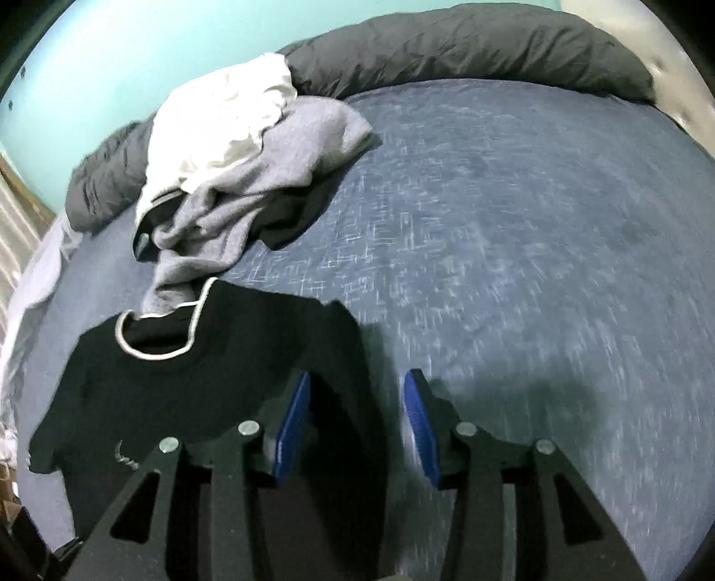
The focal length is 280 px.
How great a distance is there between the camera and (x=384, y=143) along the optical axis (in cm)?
30.3

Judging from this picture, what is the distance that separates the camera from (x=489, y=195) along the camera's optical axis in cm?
21.2

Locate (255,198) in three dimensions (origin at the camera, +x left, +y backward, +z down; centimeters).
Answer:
(10.4, -25.1, -11.2)

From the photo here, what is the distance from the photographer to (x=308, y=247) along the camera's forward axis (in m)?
0.24

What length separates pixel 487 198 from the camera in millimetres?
211

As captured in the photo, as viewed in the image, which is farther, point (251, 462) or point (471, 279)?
point (471, 279)

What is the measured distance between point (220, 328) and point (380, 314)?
0.12m

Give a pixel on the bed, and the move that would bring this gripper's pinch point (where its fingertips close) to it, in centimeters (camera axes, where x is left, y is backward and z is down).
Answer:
(514, 215), offset (-13.0, -6.4, -11.4)

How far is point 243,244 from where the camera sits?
256 mm

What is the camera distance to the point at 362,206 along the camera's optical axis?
24.8cm

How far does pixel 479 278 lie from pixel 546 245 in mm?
67

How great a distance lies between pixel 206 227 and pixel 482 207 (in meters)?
0.27

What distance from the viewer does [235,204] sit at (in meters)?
0.25

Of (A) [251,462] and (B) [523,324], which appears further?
(B) [523,324]

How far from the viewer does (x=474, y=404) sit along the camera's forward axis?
0.14 meters

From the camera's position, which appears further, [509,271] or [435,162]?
[435,162]

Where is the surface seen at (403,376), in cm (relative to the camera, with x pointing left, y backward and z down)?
(-2.7, -15.7, 4.0)

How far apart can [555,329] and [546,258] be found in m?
0.06
